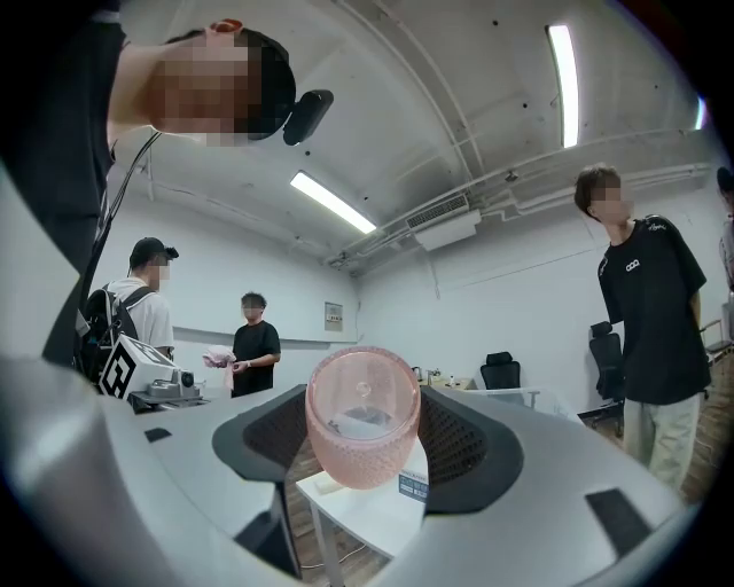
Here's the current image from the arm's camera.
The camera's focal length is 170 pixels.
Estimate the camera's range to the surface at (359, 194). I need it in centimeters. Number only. 233.8
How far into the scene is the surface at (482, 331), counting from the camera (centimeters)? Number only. 220.7
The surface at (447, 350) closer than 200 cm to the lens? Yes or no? No.
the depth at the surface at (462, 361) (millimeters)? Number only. 2277
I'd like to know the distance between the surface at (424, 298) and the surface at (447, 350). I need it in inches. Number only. 36.9
